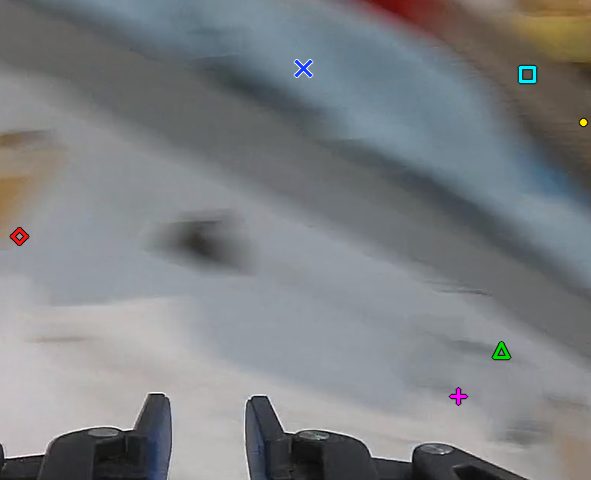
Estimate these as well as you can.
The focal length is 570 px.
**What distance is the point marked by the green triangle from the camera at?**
About 21.6 in.

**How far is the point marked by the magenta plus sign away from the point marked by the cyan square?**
About 38.4 in.

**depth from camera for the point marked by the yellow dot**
About 49.2 in.

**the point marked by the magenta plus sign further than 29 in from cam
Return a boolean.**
False

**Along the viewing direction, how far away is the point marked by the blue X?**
About 24.7 in.

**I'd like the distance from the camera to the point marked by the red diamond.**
About 13.5 in.

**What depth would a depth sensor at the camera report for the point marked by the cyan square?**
About 46.9 in.

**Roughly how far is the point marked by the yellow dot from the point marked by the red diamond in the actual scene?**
About 51.7 in.

